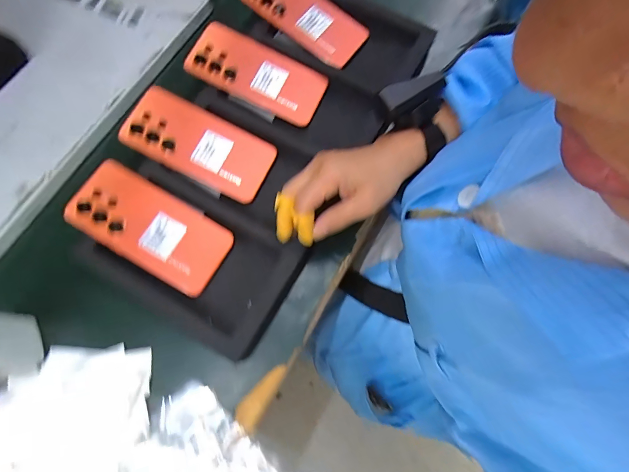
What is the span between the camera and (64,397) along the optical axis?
34.8 cm

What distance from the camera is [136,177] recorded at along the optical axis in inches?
15.29

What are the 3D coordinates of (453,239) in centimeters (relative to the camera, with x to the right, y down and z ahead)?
(10.1, 0.2, 25.7)

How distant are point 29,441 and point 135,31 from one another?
0.51 metres

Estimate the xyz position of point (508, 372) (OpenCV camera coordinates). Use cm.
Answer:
(10.5, 7.4, 19.2)

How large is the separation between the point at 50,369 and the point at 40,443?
6.8cm

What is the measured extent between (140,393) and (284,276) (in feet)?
0.64

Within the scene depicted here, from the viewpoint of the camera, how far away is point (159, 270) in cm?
37.0

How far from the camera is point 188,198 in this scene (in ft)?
1.32

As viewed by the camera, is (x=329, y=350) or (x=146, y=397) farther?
(x=329, y=350)

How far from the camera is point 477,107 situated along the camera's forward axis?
1.161 feet

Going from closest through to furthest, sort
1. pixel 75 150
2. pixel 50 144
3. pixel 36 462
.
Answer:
pixel 36 462, pixel 75 150, pixel 50 144

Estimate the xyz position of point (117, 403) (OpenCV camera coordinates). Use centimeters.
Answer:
(-20.4, 17.3, 35.5)

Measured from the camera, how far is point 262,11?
487 mm

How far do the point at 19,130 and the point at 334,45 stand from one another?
42.8 cm

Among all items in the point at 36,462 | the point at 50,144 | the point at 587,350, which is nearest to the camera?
the point at 587,350

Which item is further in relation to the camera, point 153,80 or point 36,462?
point 153,80

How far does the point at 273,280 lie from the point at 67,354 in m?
0.23

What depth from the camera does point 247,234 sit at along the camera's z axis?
1.280 ft

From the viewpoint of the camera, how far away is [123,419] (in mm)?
352

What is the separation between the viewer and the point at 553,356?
171 mm

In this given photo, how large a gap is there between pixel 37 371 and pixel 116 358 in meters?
0.08
